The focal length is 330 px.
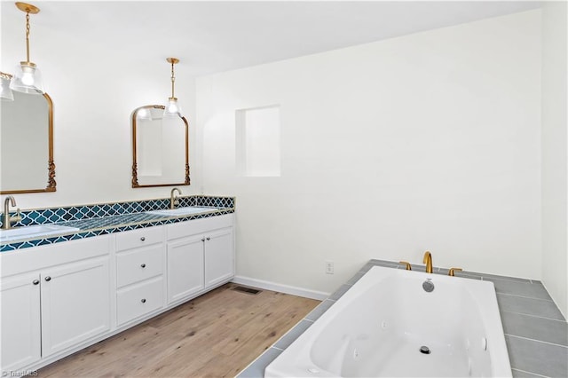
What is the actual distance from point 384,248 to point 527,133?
1.33m

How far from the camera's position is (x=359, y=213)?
2.96 meters

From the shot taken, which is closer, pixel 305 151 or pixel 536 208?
pixel 536 208

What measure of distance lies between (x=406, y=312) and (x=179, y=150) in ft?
9.08

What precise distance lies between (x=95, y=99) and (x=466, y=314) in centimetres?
326

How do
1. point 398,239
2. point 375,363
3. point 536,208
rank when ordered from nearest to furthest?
1. point 375,363
2. point 536,208
3. point 398,239

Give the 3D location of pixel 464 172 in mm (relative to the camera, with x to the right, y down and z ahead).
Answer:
(1372, -125, 2533)

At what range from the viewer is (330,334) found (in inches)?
64.6

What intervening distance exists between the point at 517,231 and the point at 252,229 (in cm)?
233

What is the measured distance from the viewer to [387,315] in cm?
230

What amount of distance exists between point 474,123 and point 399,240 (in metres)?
1.06

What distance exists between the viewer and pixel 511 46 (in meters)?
2.37

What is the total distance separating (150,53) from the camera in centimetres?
306

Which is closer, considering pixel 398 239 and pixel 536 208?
pixel 536 208

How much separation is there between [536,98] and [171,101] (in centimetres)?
303

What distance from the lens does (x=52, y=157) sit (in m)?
2.57

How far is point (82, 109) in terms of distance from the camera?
9.11ft

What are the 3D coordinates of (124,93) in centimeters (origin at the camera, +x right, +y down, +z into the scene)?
(-149, -89, 312)

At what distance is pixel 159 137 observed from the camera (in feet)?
11.4

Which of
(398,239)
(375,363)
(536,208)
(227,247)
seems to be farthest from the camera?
(227,247)

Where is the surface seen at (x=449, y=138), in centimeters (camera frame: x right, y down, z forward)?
(128, -39, 258)

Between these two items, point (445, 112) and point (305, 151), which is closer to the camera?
point (445, 112)

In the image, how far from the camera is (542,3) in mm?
2203
